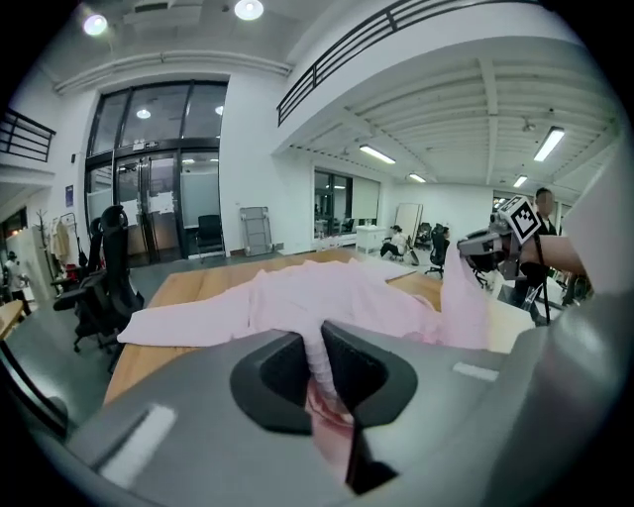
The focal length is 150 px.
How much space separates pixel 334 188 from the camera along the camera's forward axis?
4725mm

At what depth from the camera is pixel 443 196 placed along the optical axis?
453.6 centimetres

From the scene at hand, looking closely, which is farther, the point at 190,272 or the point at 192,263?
the point at 192,263

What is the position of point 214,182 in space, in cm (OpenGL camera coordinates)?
(-233.6, 158.1, -290.8)

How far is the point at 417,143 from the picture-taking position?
2.411 metres

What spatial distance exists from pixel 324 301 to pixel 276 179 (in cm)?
368.6

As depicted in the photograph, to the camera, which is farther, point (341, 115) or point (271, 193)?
point (271, 193)

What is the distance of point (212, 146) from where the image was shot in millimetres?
2591

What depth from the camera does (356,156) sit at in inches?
154.51

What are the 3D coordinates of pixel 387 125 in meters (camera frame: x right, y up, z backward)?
(1.284, 2.227, -2.025)

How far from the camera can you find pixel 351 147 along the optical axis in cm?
320.8

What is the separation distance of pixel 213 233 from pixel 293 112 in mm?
2912

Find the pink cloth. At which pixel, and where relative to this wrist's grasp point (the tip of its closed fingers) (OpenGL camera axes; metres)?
(298, 297), offset (-0.055, -0.079, -0.300)

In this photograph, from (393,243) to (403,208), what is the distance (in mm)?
3095

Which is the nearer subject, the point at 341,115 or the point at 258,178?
the point at 341,115

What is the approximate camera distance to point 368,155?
370.5 centimetres

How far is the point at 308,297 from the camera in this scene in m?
0.416

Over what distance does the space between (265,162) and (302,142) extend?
1.003m
